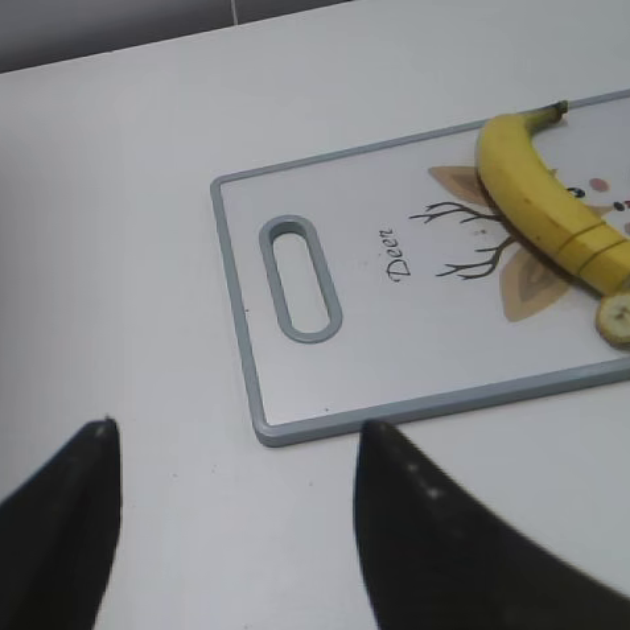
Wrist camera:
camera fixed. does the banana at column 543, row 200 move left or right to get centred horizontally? left
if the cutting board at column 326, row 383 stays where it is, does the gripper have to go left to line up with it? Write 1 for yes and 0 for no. 0
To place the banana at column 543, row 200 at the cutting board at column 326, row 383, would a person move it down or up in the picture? down
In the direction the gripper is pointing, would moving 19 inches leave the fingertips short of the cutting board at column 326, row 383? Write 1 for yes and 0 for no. 0
